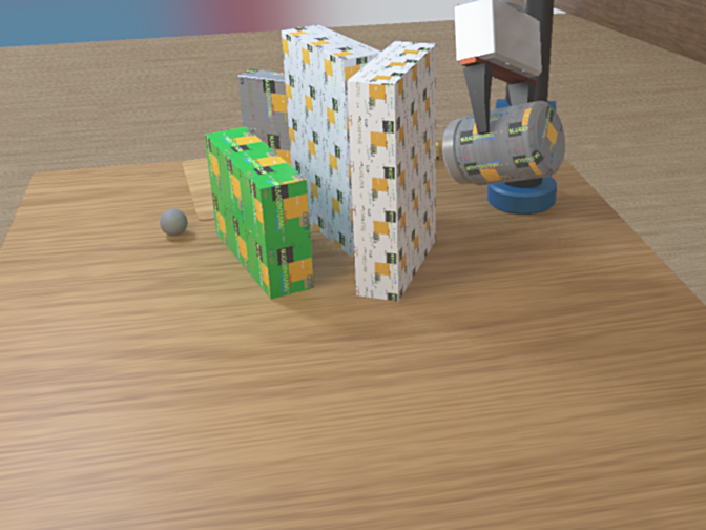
Distance, point (366, 222) to the ball at (173, 222)?
34.3 centimeters.
Distance, the box at (393, 166) to point (272, 111)?
47.9 centimeters.
Distance, point (261, 135) to the jar at (505, 145)?
75.5 centimeters.
Distance, point (619, 507) to point (348, 267)?
54.1 centimeters.
